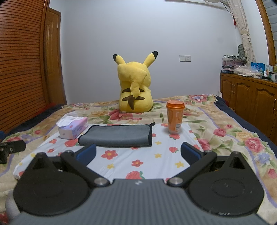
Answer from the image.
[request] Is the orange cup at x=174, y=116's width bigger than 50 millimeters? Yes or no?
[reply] yes
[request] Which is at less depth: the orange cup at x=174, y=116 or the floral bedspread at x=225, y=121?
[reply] the orange cup
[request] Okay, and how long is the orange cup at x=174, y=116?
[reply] 148 millimeters
